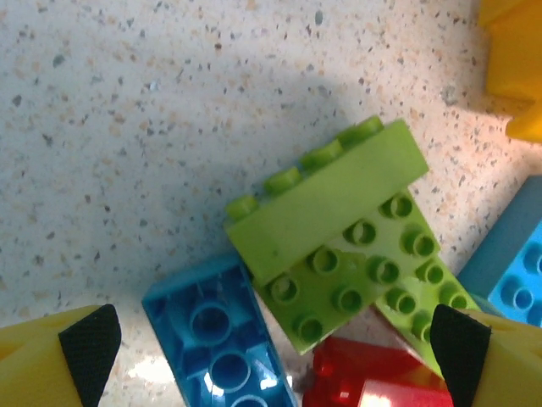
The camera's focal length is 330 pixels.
Shift the hand to face the upside-down blue brick at pixel 216,331: how much over and up or down? 2 cm left and 1 cm down, then it's aligned.
Is the red brick at pixel 364,377 positioned less than 5 cm from the arm's fingertips? yes
lateral offset of the studs-up lime brick at pixel 364,279 from the gripper fingers? I'd say 3 cm right.
